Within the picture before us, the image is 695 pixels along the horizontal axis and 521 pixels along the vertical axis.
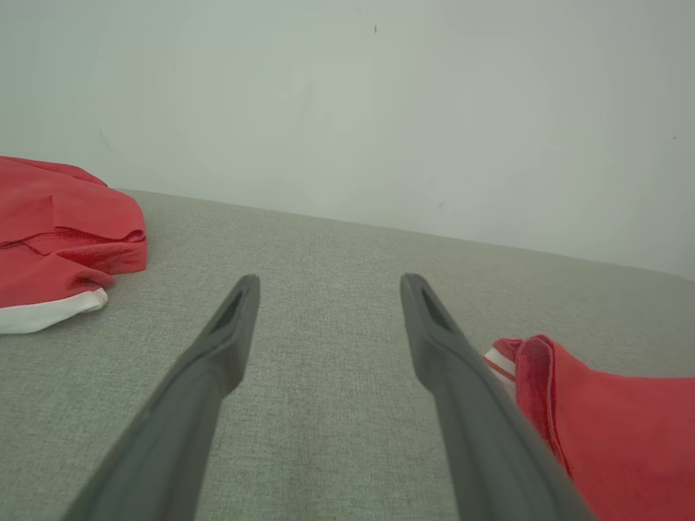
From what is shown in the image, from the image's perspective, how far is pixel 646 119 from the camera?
0.619 metres

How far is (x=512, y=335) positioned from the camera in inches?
11.94

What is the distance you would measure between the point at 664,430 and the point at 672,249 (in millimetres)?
715

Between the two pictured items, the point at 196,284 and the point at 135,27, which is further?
the point at 135,27

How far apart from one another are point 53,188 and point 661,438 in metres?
0.476

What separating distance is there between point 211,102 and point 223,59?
0.209ft

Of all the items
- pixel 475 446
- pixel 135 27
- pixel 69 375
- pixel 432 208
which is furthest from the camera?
pixel 432 208

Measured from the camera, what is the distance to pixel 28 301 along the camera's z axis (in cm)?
19.6

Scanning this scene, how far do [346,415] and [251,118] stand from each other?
0.499 metres

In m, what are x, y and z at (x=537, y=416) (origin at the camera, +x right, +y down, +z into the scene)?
(0.111, 0.092, 0.205)

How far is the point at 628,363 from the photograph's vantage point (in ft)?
0.994

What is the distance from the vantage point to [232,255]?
325 mm

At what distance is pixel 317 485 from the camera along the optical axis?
0.559ft

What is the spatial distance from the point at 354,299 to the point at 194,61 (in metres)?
0.459

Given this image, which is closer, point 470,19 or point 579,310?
point 579,310

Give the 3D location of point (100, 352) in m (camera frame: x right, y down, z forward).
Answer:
(-0.154, 0.058, 0.205)

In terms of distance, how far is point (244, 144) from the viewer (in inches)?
22.53

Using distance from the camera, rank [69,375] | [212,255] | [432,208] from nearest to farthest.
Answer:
[69,375] → [212,255] → [432,208]

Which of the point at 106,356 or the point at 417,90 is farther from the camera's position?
the point at 417,90

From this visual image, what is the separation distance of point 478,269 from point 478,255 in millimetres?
48

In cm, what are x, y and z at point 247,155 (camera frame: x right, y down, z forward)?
(-16.5, -17.4, 58.1)

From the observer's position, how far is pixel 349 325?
0.884ft

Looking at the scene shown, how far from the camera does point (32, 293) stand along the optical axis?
19.8 cm
